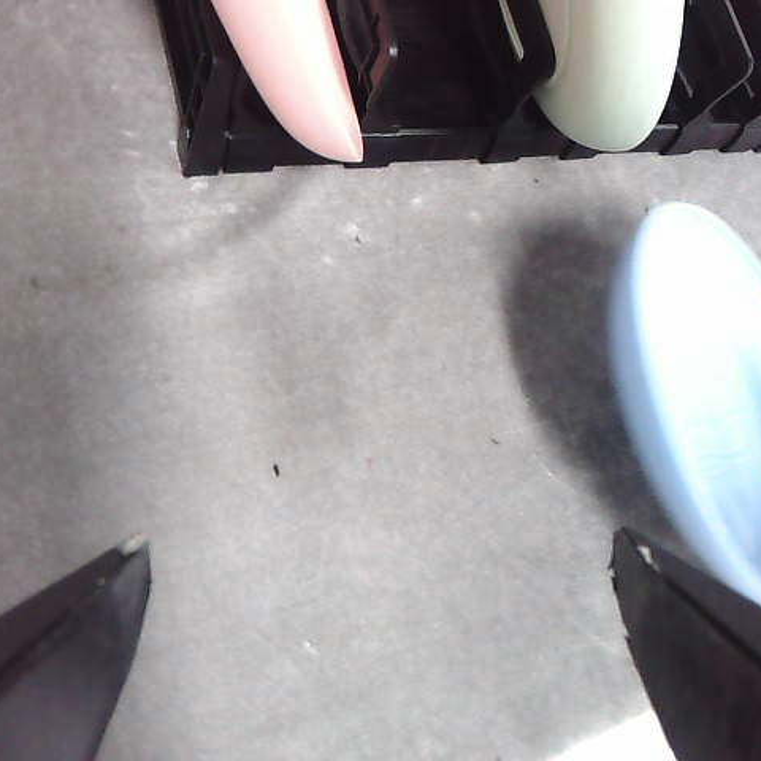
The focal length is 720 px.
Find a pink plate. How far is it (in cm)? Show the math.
Pixel: (294, 72)
Edges: (258, 94), (340, 53)
Apparent size = √((340 − 258)² + (94 − 53)²) = 92 px
True size ≈ 3.2 cm
Depth = focal length × true size ÷ apparent size = 720 × 3.2 ÷ 92 = 25.0 cm
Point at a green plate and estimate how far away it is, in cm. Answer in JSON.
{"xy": [609, 72], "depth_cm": 29.3}
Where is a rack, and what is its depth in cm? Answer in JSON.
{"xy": [419, 133], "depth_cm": 36.3}
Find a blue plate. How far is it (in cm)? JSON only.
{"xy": [728, 413], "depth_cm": 39.3}
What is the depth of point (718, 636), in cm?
8.9
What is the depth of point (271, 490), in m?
0.308
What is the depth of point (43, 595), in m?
0.101
